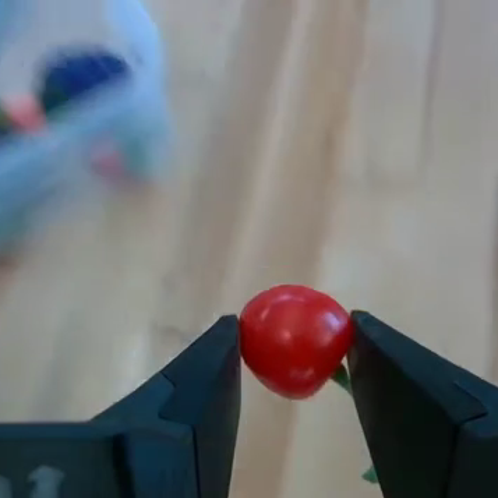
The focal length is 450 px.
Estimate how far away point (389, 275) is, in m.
0.237
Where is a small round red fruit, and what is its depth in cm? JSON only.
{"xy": [296, 342], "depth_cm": 9.8}
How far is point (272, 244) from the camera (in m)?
0.249
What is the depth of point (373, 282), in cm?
23.6
